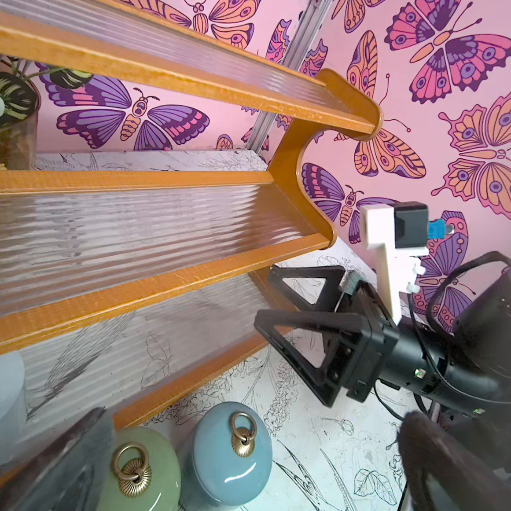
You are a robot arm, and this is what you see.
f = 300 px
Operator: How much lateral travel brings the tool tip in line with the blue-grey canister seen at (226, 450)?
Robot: Left by 2.7 cm
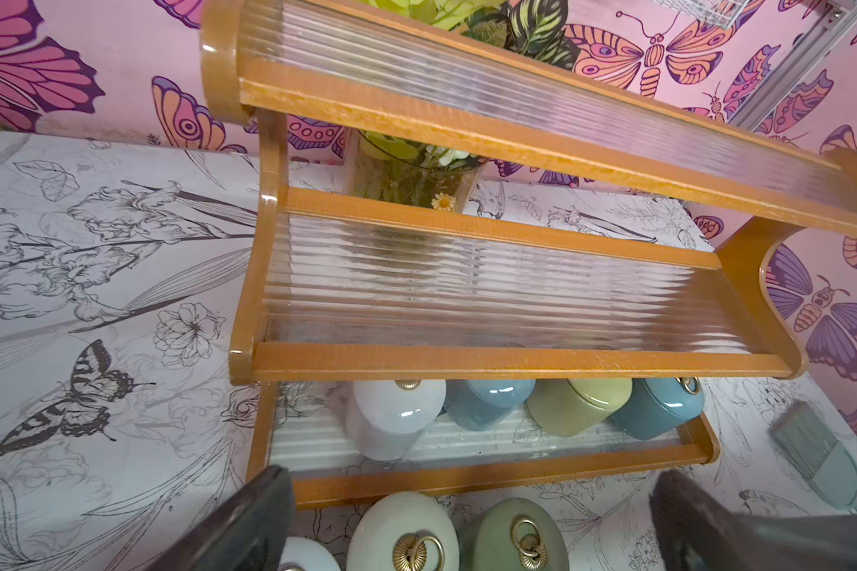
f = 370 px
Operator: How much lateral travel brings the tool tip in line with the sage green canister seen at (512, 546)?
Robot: Right by 2.6 cm
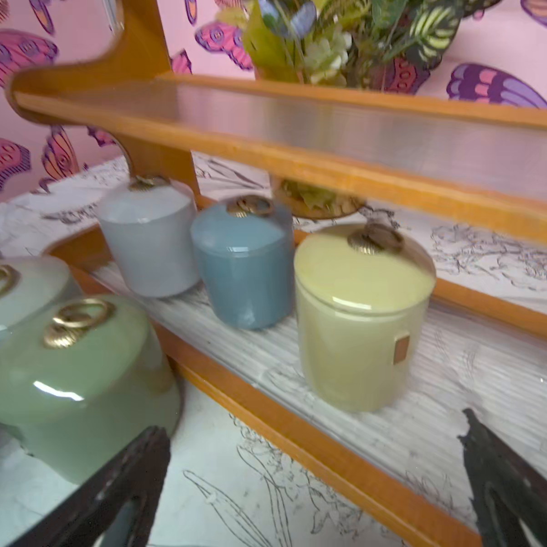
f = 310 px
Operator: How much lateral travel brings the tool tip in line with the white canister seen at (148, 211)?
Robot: Left by 12.8 cm
